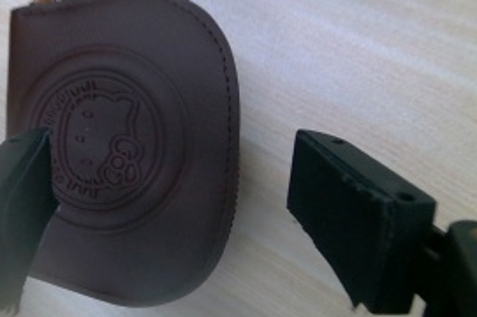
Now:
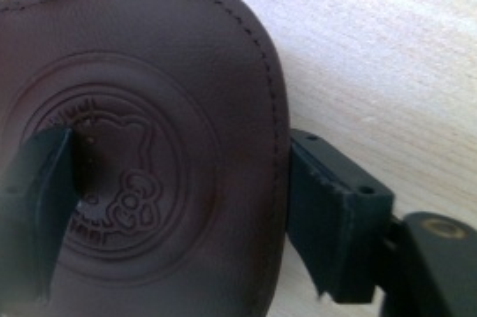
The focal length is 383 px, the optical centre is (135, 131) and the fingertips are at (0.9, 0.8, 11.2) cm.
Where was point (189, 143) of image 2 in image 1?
[165, 115]
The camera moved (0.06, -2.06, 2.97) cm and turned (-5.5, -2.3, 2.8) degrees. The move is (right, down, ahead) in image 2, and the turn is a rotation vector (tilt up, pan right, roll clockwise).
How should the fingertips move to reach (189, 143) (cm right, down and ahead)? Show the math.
In image 1: (165, 115)
Lens distortion: small
Without the rotation = (165, 115) rotated by (5.5, 2.3, -2.8) degrees = (179, 76)
Shift in y = 76 - 143 = -67 px
Pixels from centre = 76 - 131 = -55 px
Depth = (focal length * move down - pixels from centre * move ahead) / shift = (383 * (-2.06) - (-55) * 2.97) / (-67) = (-788.98 - (-163.35)) / (-67) = -625.63 / (-67) = 9.3 cm
Right of the camera = (x - centre x) * depth / focal length = (189 - 135) * 9.3 / 383 = 1.3 cm
Down from the camera = (y - centre y) * depth / focal length = (143 - 131) * 9.3 / 383 = 0.3 cm
From the fingertips = (right, down, depth) - fingertips = (1.3, 0.3, 9.3) - (0.9, 0.8, 11.2) = (0.4, -0.5, -1.9) cm
Is that point where the fingertips would close? maybe
